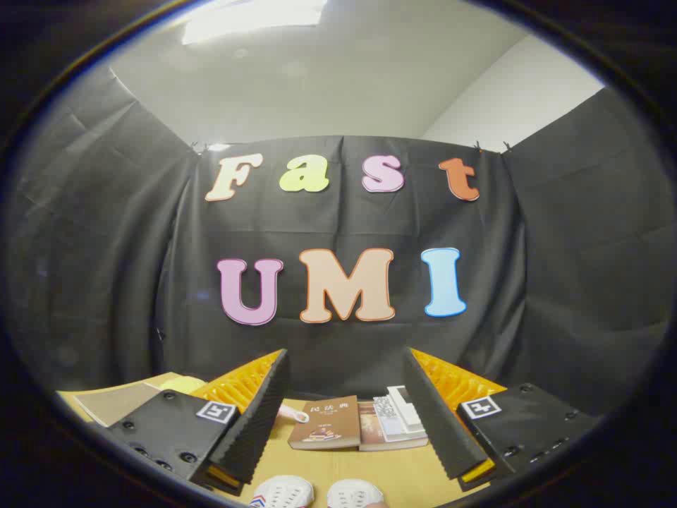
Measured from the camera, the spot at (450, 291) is 84.8cm away.
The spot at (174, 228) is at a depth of 102.3cm.
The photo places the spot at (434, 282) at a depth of 87.1cm.
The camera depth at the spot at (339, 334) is 85.9cm.
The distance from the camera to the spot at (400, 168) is 109.6cm.
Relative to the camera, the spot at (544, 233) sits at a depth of 73.9cm.
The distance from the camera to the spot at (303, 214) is 104.6cm.
